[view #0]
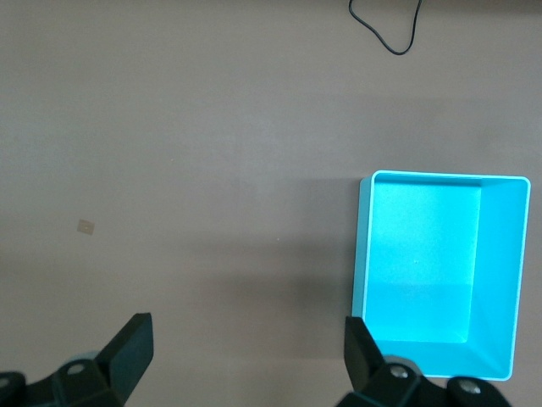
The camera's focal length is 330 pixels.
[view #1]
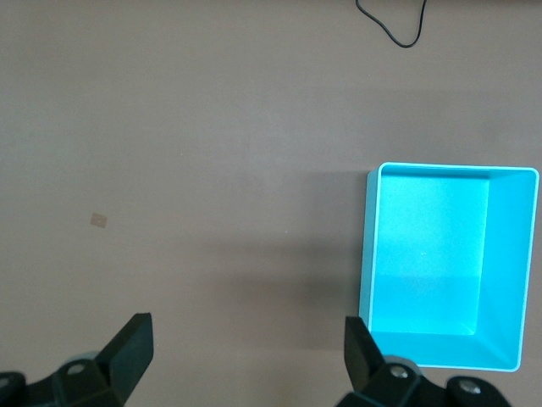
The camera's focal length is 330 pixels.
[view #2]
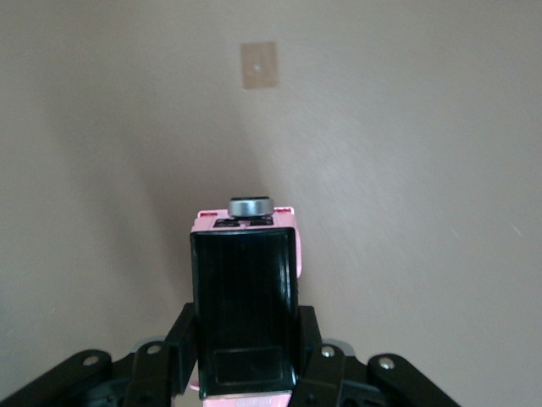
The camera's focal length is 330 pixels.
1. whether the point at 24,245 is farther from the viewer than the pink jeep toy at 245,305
yes
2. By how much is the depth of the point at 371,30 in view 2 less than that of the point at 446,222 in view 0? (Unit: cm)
38.6 cm
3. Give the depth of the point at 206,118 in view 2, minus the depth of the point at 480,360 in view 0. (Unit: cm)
-34.3 cm
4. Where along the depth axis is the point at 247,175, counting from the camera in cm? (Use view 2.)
21.3 cm
